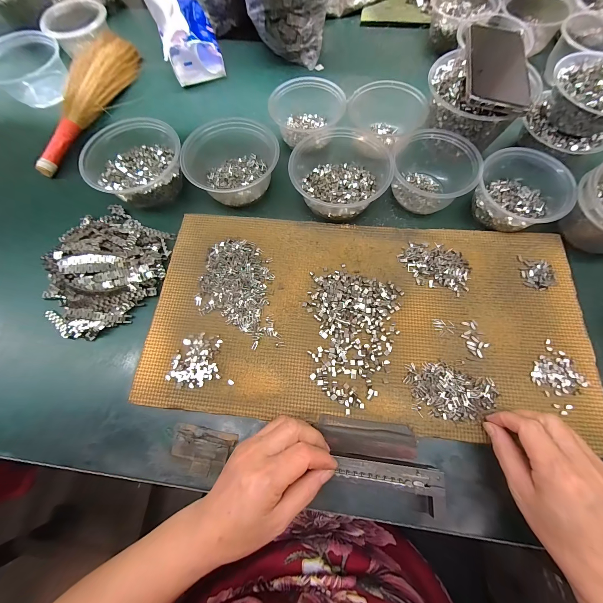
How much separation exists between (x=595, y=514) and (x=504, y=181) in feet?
1.266

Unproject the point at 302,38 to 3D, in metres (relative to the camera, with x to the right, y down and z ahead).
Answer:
(0.002, -0.477, 0.473)

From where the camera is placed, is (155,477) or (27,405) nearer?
(155,477)

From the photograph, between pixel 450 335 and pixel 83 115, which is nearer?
pixel 450 335

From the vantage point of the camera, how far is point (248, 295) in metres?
0.335

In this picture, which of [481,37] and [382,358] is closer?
[382,358]

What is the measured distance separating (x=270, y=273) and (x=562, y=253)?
0.389 m

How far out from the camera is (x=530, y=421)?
23.7 centimetres

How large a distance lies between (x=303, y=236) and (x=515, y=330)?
11.45 inches

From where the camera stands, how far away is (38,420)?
0.305m

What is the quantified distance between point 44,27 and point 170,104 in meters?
0.235

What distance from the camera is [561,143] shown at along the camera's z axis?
36.0 centimetres

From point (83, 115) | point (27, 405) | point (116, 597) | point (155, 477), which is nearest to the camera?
point (116, 597)

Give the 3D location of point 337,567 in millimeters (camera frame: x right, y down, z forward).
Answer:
(37, 272, 266)

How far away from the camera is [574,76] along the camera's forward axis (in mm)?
331

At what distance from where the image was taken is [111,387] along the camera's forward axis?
311 millimetres

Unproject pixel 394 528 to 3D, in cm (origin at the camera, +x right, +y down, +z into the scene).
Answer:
(11.9, 29.1, 33.4)

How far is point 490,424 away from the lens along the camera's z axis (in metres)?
0.268

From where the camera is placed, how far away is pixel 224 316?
328 mm

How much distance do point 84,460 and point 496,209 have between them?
574 millimetres

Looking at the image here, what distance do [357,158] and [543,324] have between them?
33.2 cm

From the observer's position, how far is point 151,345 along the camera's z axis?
0.322 m

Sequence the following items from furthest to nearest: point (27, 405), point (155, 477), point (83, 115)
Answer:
point (83, 115)
point (27, 405)
point (155, 477)
